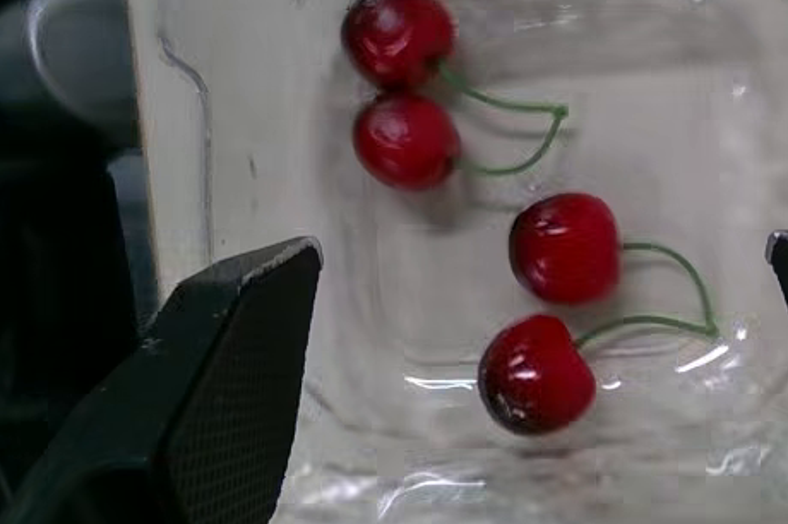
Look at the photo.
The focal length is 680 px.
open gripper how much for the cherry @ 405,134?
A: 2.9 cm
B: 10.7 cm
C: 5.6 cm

A: 2.9 cm

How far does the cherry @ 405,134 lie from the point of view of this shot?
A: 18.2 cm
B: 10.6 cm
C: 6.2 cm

A: 18.2 cm

